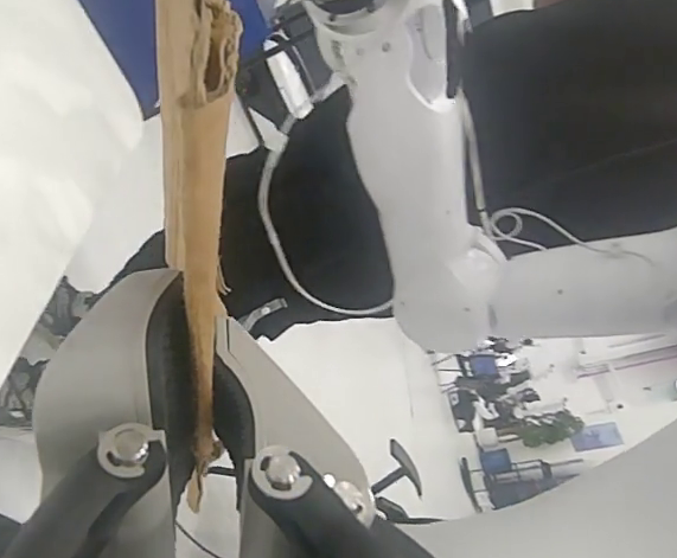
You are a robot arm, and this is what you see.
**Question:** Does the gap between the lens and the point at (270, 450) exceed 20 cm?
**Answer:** No

